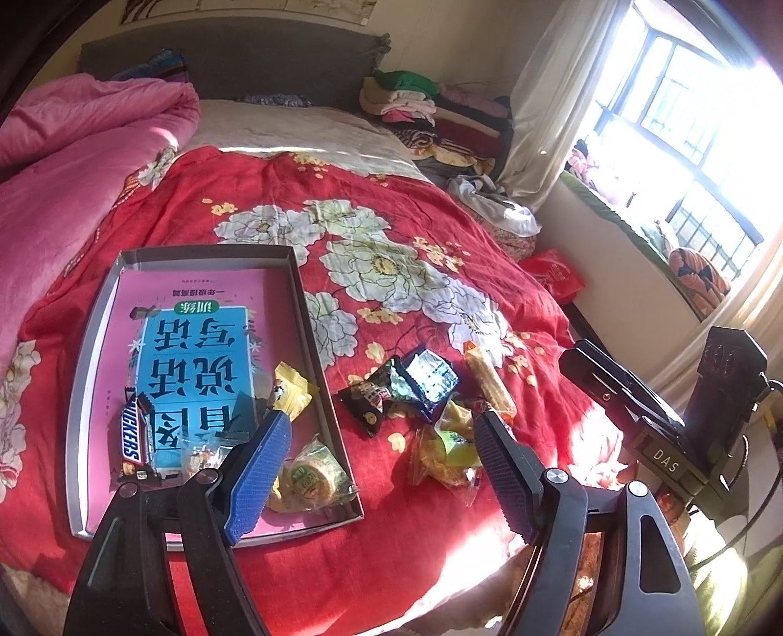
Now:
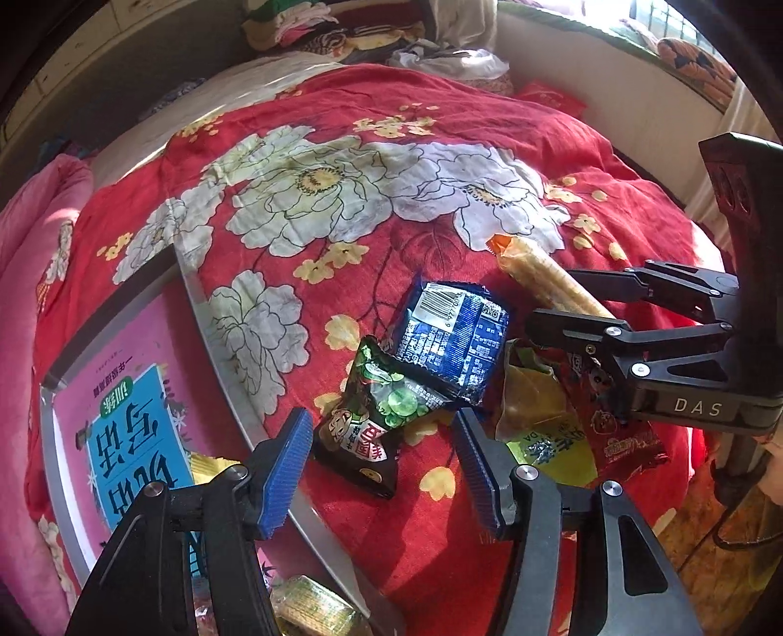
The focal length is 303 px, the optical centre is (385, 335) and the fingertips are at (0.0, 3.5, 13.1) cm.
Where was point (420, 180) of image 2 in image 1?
[441, 298]
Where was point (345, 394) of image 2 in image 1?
[370, 377]
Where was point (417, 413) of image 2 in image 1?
[406, 398]
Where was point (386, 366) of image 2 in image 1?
[399, 372]
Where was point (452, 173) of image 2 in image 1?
[459, 303]
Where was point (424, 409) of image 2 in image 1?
[408, 398]
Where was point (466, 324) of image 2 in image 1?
[438, 374]
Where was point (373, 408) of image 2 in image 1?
[389, 384]
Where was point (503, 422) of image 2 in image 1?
[439, 423]
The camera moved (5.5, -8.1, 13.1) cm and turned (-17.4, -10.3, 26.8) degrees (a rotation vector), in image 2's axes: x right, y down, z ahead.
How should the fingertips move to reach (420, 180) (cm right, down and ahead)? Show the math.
Match in image 1: (441, 298)
Lens distortion: large, but it mostly cancels out here
Without the rotation = (441, 298) rotated by (17.4, 10.3, -26.8) degrees = (457, 157)
Disparity in x = 457 - 420 = 37 px
Pixels from centre = 457 - 385 = 72 px
Depth = (focal length * move right - pixels from centre * move ahead) / disparity = (303 * 5.5 - 72 * 13.1) / 37 = (1666.5 - 943.2) / 37 = 723.3 / 37 = 19.5 cm
Right of the camera ~ 2.5 cm
Down from the camera ~ -11.0 cm
Offset = (right, down, depth) - fingertips = (2.5, -11.0, 19.5) - (0.0, 3.5, 13.1) = (2.5, -14.5, 6.4) cm
Is that point where the fingertips would close? no
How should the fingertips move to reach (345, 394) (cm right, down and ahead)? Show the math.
Match in image 1: (370, 377)
Lens distortion: small
Without the rotation = (370, 377) rotated by (17.4, 10.3, -26.8) degrees = (423, 277)
Disparity in y = 277 - 394 = -117 px
Pixels from centre = 277 - 335 = -58 px
Depth = (focal length * move down - pixels from centre * move ahead) / disparity = (303 * (-8.1) - (-58) * 13.1) / (-117) = (-2454.3 - (-759.8)) / (-117) = -1694.5 / (-117) = 14.5 cm
Right of the camera = (x - centre x) * depth / focal length = (345 - 385) * 14.5 / 303 = -1.9 cm
Down from the camera = (y - centre y) * depth / focal length = (394 - 335) * 14.5 / 303 = 2.8 cm
Offset = (right, down, depth) - fingertips = (-1.9, 2.8, 14.5) - (0.0, 3.5, 13.1) = (-1.9, -0.7, 1.4) cm
Is that point where the fingertips would close? maybe
